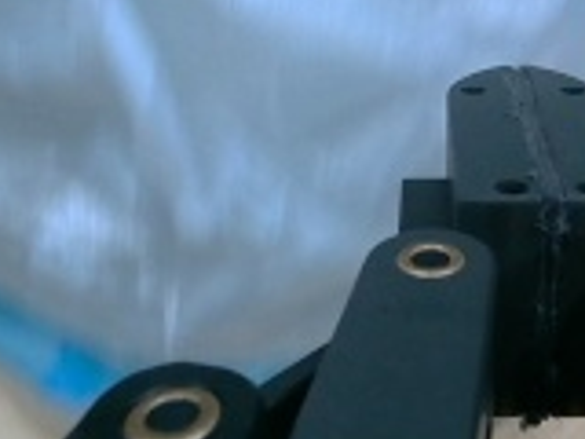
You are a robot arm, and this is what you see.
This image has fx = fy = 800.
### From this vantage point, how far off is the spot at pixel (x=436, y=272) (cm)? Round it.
~7 cm

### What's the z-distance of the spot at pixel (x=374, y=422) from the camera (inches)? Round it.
~2 in

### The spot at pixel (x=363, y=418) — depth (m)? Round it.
~0.06 m

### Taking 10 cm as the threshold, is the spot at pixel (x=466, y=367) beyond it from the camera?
No

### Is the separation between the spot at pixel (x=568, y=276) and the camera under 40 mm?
No

